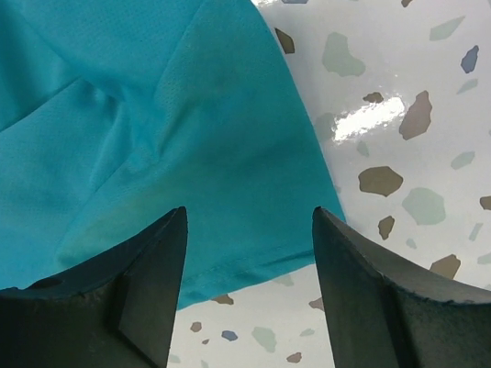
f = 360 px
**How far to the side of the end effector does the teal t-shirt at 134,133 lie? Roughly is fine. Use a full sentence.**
Laterally, the teal t-shirt at 134,133 lies away from the gripper tips by 2 inches to the left.

